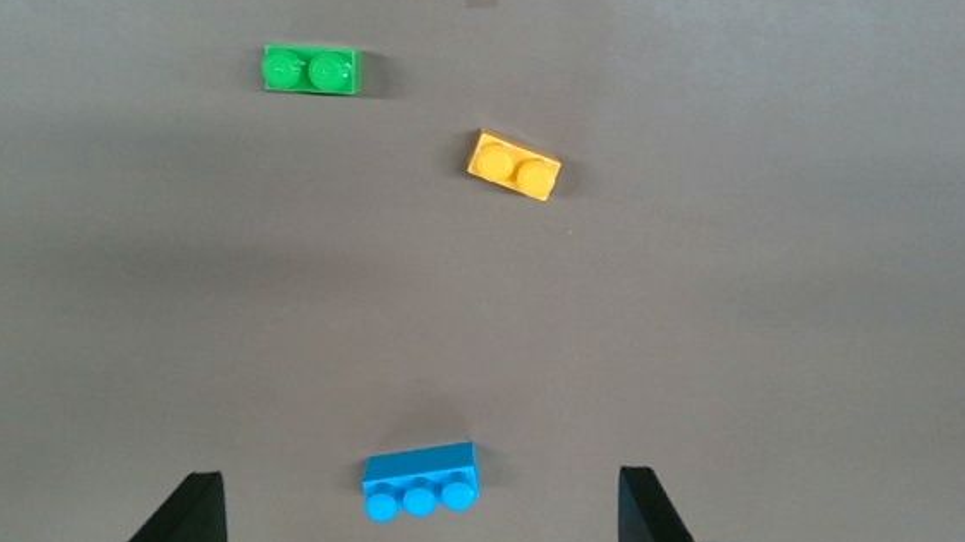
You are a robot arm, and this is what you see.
Along the approach vector, what's the offset from the TCP to the block at 414,481?
37.1 centimetres ahead.
How far is the green two-stud brick at 311,69 beyond where the jaws currently end, along the gripper axis?
30.3 centimetres in the pointing direction.
Find the left/right offset of the block at 414,481 relative to the tips of the gripper.
Roughly 3.4 centimetres to the left for the block at 414,481.
L/R offset to the green two-stud brick at 311,69 from the tips?
9.6 centimetres to the left, more or less.
